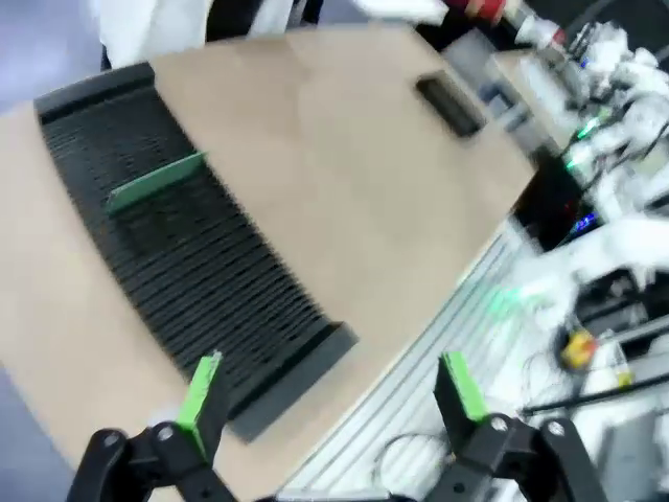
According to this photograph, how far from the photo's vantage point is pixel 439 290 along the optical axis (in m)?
0.59

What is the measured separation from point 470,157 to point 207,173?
0.61 m

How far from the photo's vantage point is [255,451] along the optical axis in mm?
373

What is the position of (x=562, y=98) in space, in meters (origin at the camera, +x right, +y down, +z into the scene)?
(1.537, -1.059, 2.068)

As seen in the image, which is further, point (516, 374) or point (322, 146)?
point (516, 374)

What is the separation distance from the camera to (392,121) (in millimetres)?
720

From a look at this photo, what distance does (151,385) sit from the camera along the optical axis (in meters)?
0.34

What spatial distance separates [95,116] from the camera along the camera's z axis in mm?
400

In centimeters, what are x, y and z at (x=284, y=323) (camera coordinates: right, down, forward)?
(-5.6, 7.6, 42.2)

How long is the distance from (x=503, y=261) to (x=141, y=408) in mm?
909

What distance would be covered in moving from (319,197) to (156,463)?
488 mm

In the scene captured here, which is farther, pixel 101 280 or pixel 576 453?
pixel 101 280

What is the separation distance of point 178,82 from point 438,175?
0.51 metres

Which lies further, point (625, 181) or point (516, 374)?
point (625, 181)

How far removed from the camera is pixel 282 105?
1.947ft

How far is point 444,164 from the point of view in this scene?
0.75m

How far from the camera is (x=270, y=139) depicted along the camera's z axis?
55.0cm

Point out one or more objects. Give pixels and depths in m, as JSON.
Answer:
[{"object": "rack", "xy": [214, 277], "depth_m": 0.405}, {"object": "PCB", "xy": [155, 181], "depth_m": 0.385}]
